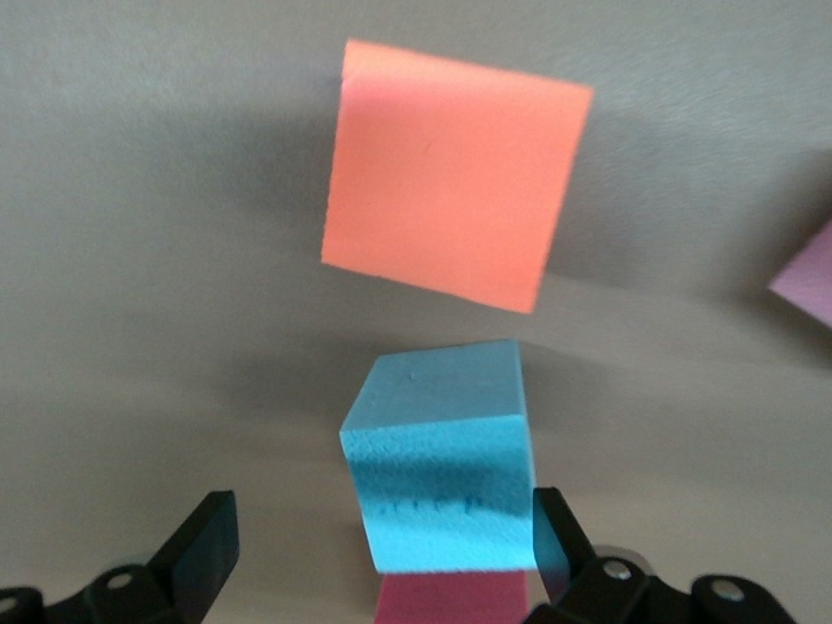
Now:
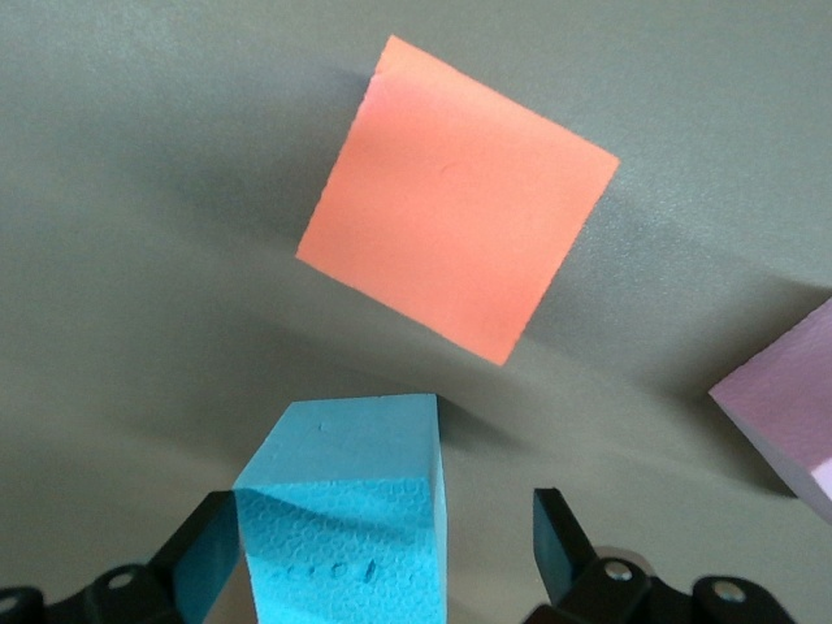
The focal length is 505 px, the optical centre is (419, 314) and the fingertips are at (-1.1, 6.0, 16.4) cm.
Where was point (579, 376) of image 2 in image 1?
[628, 303]
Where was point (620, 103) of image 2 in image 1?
[602, 22]
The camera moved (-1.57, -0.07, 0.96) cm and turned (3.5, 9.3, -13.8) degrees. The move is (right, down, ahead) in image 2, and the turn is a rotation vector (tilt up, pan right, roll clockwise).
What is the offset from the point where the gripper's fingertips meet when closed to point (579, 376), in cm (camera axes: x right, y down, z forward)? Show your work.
Same point in image 1: (628, 303)
Lens distortion: small
Corrected for the turn = (628, 303) rotated by (-3.5, -9.3, 13.8) degrees = (532, 372)
Parallax in x = 532 - 579 = -47 px
Pixels from centre = 532 - 419 = 113 px
Depth = (focal length · move right - pixels from centre · move ahead) / parallax = (505 · (-1.57) - 113 · 0.96) / (-47) = (-792.85 - 108.48) / (-47) = -901.33 / (-47) = 19.2 cm
Right of the camera = (x - centre x) · depth / focal length = (579 - 419) · 19.2 / 505 = 6.1 cm
Down from the camera = (y - centre y) · depth / focal length = (376 - 314) · 19.2 / 505 = 2.4 cm
From the fingertips = (right, down, depth) - fingertips = (6.1, 2.4, 19.2) - (-1.1, 6.0, 16.4) = (7.2, -3.6, 2.8) cm
Would closing now pinch that exact spot? no
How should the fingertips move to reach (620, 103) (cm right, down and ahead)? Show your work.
Same point in image 1: (602, 22)
Lens distortion: small
Corrected for the turn = (602, 22) rotated by (-3.5, -9.3, 13.8) degrees = (565, 113)
Parallax in x = 565 - 620 = -55 px
Pixels from centre = 565 - 419 = 146 px
Depth = (focal length · move right - pixels from centre · move ahead) / parallax = (505 · (-1.57) - 146 · 0.96) / (-55) = (-792.85 - 140.16) / (-55) = -933.01 / (-55) = 17.0 cm
Right of the camera ≈ 6.9 cm
Down from the camera ≈ -7.2 cm
From the fingertips = (right, down, depth) - fingertips = (6.9, -7.2, 17.0) - (-1.1, 6.0, 16.4) = (8.0, -13.2, 0.6) cm
Would closing now pinch that exact spot? no
